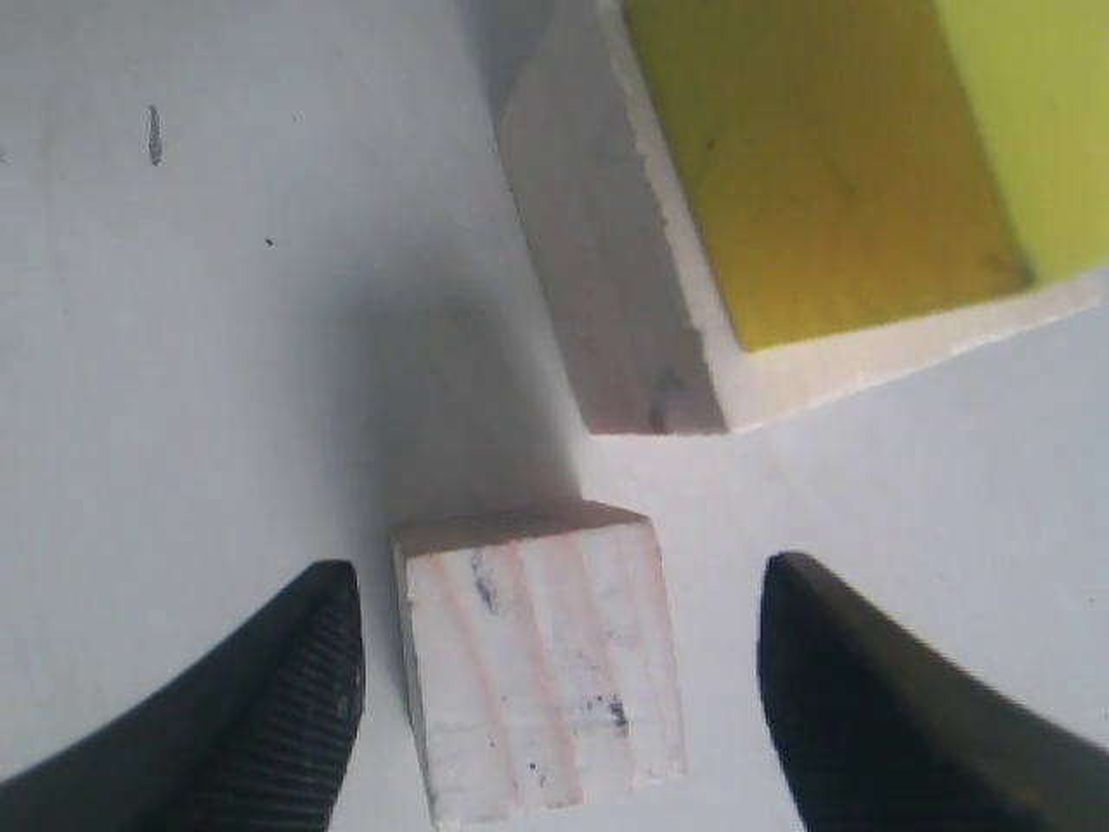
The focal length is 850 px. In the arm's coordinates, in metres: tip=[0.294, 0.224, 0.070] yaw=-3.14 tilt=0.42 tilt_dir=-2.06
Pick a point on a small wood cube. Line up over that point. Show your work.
Small wood cube: pixel (544, 701)
Going straight down, the gripper lands at: (521, 576)
Error right in the picture ~ 0.005 m
Error up in the picture ~ -0.022 m
Picture right, in the arm's axes = (cos(yaw), sin(yaw)) = (cos(-3.14), sin(-3.14)) = (-1.000, -0.002)
Picture up, in the arm's axes = (-sin(yaw), cos(yaw)) = (0.002, -1.000)
Move = error right * picture right + error up * picture up = 0.005 * (-1.000, -0.002) + (-0.022) * (0.002, -1.000) = (-0.005, 0.022) m
New position = tip + move = (0.294, 0.224) + (-0.005, 0.022) = (0.289, 0.246) m
Distance to move = sqrt((-0.005)**2 + 0.022**2) = 0.023 m
Lined up to begin with (within 0.02 m)? 0.023 >= 0.02, so no
